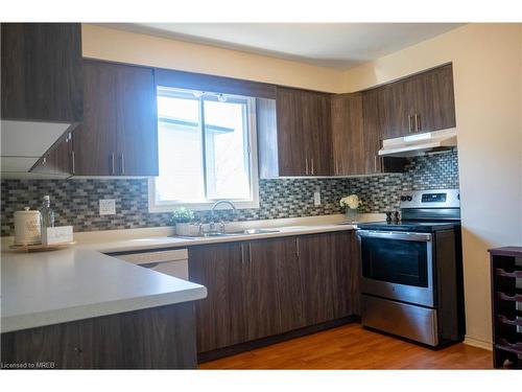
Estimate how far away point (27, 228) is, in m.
2.152
